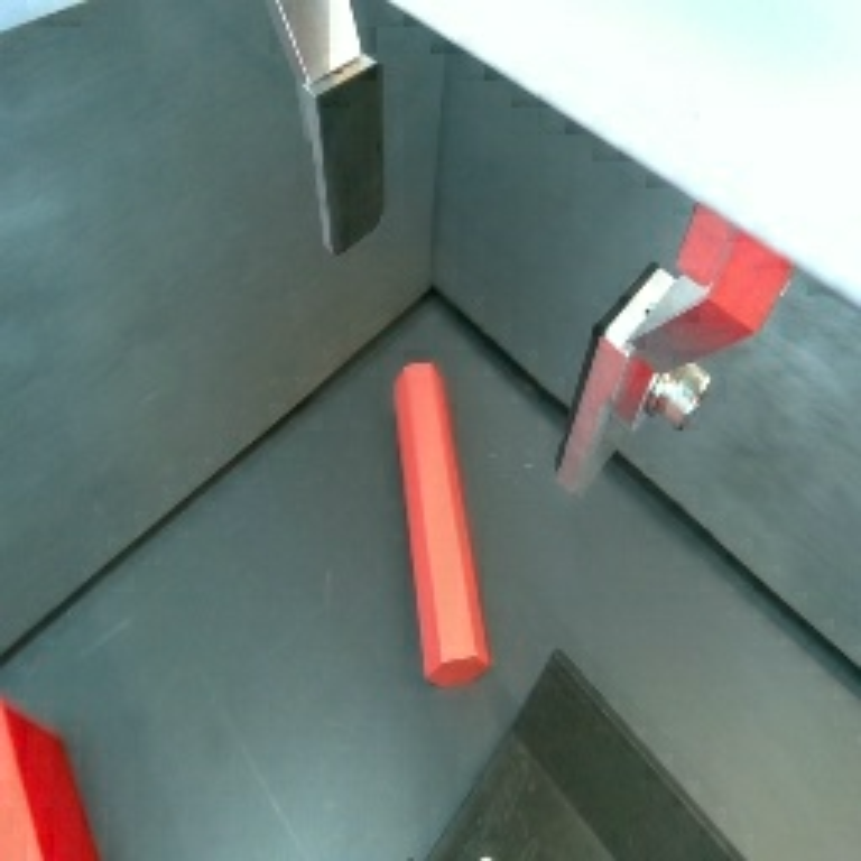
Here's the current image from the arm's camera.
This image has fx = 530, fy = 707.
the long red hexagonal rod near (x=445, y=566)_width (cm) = 3
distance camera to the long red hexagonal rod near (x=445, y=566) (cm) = 28
